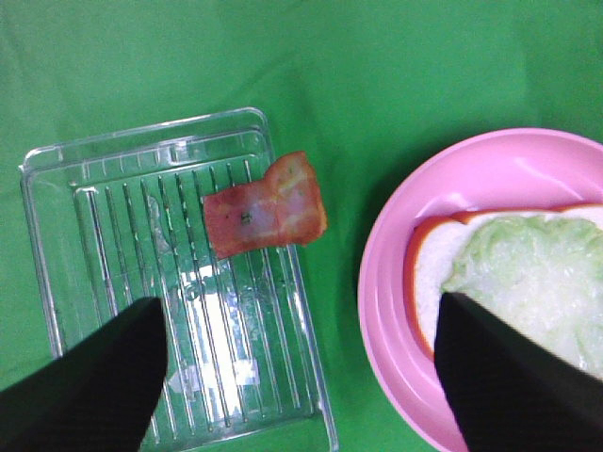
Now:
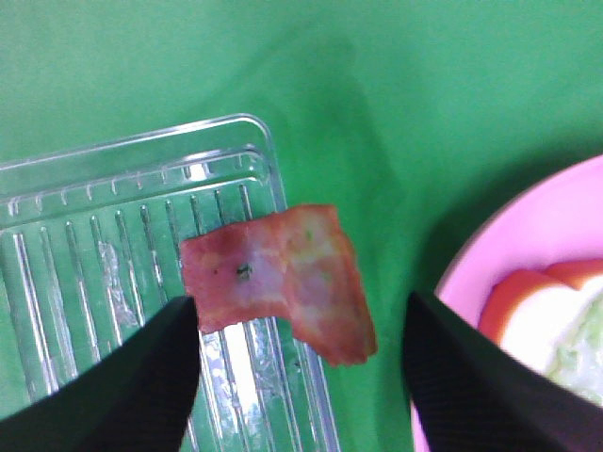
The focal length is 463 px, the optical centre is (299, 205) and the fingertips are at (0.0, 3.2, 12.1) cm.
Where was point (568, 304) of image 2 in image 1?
[459, 233]
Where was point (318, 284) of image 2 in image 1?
[296, 199]
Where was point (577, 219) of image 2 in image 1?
[470, 180]
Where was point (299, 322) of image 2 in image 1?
[284, 232]
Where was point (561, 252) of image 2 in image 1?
[460, 203]
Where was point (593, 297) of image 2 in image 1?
[475, 229]
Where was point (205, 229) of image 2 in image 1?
[220, 189]
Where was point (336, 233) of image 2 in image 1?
[306, 164]
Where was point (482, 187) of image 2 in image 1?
[407, 160]
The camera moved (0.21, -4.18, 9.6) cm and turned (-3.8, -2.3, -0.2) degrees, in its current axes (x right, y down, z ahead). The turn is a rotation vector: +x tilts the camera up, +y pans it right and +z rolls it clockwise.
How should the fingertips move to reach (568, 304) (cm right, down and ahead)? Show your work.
In image 1: (459, 233)
Lens distortion: small
Without the rotation = (459, 233) rotated by (3.8, 2.3, 0.2) degrees = (480, 203)
Parallax in y = 203 - 304 = -101 px
Pixels from centre = 203 - 205 = -2 px
Depth = (focal length × move down - pixels from centre × move ahead) / parallax = (463 × (-4.18) - (-2) × 9.6) / (-101) = (-1935.34 - (-19.2)) / (-101) = -1916.14 / (-101) = 19.0 cm
Right of the camera ≈ 10.9 cm
Down from the camera ≈ 4.0 cm
Offset = (right, down, depth) - fingertips = (10.9, 4.0, 19.0) - (0.0, 3.2, 12.1) = (10.9, 0.8, 6.9) cm
Between the fingers? no
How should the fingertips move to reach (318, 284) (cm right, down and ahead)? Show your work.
In image 1: (296, 199)
Lens distortion: small
Without the rotation = (296, 199) rotated by (3.8, 2.3, 0.2) degrees = (315, 168)
Parallax in y = 168 - 284 = -116 px
Pixels from centre = 168 - 205 = -37 px
Depth = (focal length × move down - pixels from centre × move ahead) / parallax = (463 × (-4.18) - (-37) × 9.6) / (-116) = (-1935.34 - (-355.2)) / (-116) = -1580.14 / (-116) = 13.6 cm
Right of the camera = (x - centre x) × depth / focal length = (318 - 299) × 13.6 / 463 = 0.6 cm
Down from the camera = (y - centre y) × depth / focal length = (284 - 205) × 13.6 / 463 = 2.3 cm
Offset = (right, down, depth) - fingertips = (0.6, 2.3, 13.6) - (0.0, 3.2, 12.1) = (0.6, -0.9, 1.5) cm
Between the fingers? no
